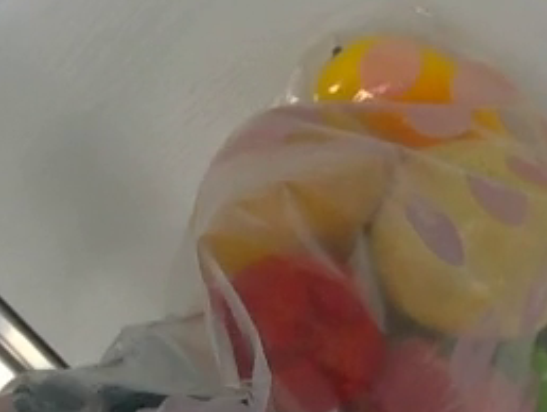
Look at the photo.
distance from point (157, 11) to point (77, 149) (centimetres)? Just the number.
=> 7.7
From where the camera is, is point (414, 279) the more distant one compared to point (149, 43)? Return a boolean.
=> False
how far away is point (34, 207) from the camera in this shot
(in centimetres) Just the number.
=> 41.9
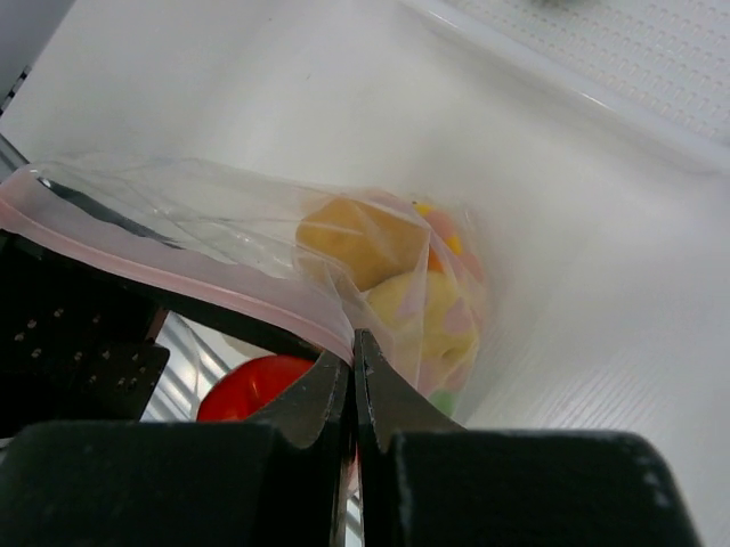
distance from point (260, 54) to point (26, 231) (centimetres)? Just the number.
=> 40.0
From where the camera is, is point (26, 231) the more distant one compared to point (522, 389)? Return a boolean.
=> False
how far away is point (260, 54) from the camera in this shot
(in centimetres) Just the number.
=> 46.6
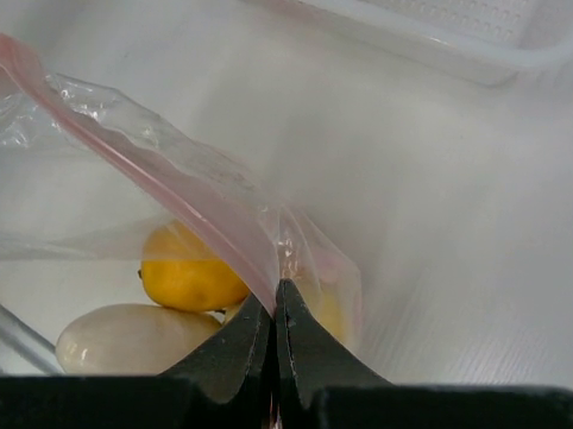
distance from point (241, 162) to point (61, 191) (centimetres)? Just the number.
=> 19.1
From where the camera is, is point (241, 162) the more distant one compared to point (357, 378)? Return a boolean.
=> True
how far away is point (474, 23) from the camera in this shot
(in centimetres) Just the number.
=> 39.6
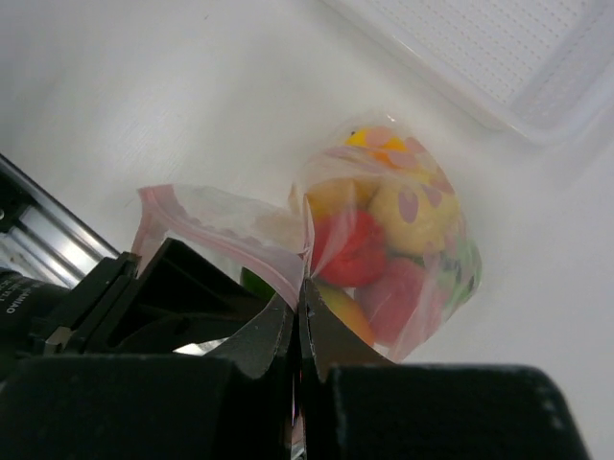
distance from point (609, 189) to point (320, 146) (centimetres)? Just the number.
=> 32.9
From where the camera is, is point (481, 426) the more distant one compared to point (320, 146)? Return a boolean.
=> False
how far away is point (453, 314) from the camera in this shot
(in centimetres) Just the number.
=> 41.9
